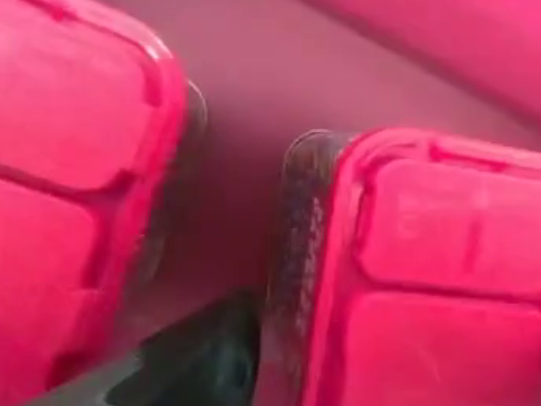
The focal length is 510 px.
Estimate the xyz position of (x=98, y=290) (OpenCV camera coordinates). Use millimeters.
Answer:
(-24, 13, 78)

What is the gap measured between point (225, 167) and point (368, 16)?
0.203 feet

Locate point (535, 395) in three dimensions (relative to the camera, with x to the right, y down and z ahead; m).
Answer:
(0.047, 0.034, 0.083)

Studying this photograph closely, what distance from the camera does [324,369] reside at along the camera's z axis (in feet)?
0.263

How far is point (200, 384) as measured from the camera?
0.249 feet

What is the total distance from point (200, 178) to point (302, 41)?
0.168 ft

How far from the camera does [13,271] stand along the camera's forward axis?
76 mm

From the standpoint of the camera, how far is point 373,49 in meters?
0.158

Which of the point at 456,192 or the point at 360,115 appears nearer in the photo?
the point at 456,192

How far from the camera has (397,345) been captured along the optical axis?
0.079 metres

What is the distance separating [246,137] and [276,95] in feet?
0.051

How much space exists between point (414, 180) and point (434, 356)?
0.029 meters

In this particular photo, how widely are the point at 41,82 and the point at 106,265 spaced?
0.085ft

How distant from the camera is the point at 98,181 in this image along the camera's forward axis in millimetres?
76

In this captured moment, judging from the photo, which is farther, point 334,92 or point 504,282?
point 334,92

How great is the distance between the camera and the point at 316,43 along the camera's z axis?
0.513 feet

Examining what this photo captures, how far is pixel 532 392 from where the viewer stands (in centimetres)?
8.2

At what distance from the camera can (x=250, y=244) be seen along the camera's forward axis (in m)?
0.160

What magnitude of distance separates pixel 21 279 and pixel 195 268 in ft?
0.276

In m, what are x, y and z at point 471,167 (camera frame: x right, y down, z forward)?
(0.032, -0.006, 0.078)

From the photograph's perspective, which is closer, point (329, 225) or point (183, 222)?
point (329, 225)
